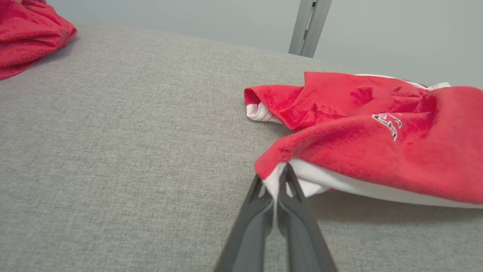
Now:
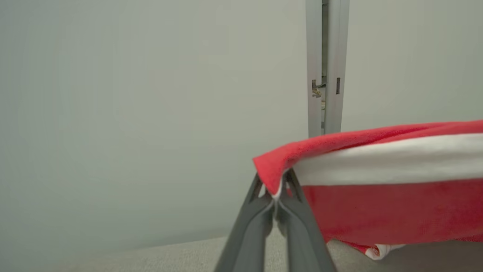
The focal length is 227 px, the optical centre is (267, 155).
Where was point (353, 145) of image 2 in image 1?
moved
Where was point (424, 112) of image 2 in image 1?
[397, 12]
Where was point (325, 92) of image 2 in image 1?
out of view
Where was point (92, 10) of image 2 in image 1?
out of view
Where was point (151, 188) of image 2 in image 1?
[142, 6]
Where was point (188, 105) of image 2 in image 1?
out of view
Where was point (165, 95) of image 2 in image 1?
out of view
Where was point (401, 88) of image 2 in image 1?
out of view
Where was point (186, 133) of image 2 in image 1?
out of view
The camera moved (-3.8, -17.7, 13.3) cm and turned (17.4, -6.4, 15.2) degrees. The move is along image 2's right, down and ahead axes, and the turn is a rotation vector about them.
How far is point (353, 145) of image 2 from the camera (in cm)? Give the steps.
In image 1: it moved, so can't triangulate
Depth by eye ≈ 10.3 cm
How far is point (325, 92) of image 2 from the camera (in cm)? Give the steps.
In image 1: out of view, so can't triangulate
Depth by eye ≈ 47.0 cm
